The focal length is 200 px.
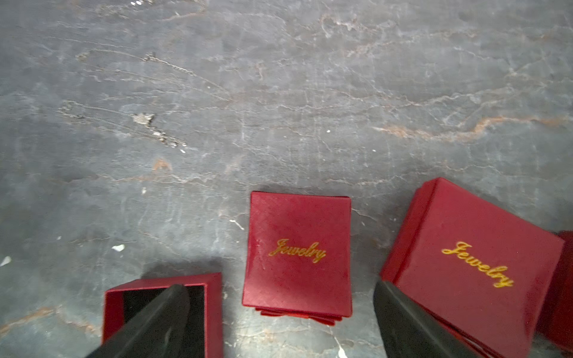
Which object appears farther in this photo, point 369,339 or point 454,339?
point 369,339

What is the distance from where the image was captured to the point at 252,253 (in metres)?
0.163

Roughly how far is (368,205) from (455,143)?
101 millimetres

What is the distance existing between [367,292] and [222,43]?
0.280 m

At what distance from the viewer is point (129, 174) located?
0.206 m

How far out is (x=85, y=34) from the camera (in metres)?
0.247

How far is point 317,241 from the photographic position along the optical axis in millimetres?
160

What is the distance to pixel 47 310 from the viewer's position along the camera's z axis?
18.5 centimetres

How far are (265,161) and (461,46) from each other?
0.761ft

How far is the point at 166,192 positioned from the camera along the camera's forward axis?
0.653 feet

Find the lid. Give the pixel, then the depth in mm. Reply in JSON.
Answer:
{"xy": [297, 254], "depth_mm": 160}

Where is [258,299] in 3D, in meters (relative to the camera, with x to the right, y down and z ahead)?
(-0.017, 0.088, 0.155)

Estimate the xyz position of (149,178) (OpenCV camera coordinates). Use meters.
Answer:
(-0.133, 0.000, 0.203)

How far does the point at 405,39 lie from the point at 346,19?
0.220 feet

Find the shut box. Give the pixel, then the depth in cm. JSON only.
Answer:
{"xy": [474, 263], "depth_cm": 13.5}

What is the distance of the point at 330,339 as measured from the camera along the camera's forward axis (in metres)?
0.165

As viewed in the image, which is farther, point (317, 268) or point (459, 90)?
point (459, 90)

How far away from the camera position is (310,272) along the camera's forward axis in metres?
0.156

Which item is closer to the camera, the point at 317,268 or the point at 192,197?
the point at 317,268
